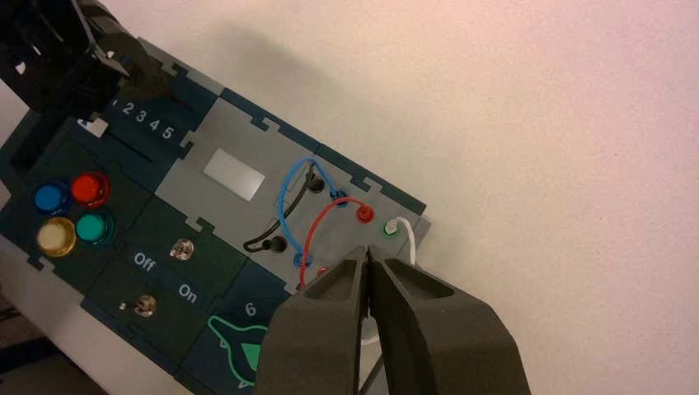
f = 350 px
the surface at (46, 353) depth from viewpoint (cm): 40.4
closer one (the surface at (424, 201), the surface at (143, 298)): surface at (143, 298)
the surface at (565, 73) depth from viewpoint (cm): 37.2
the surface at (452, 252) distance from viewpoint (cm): 35.2
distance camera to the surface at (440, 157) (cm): 36.8
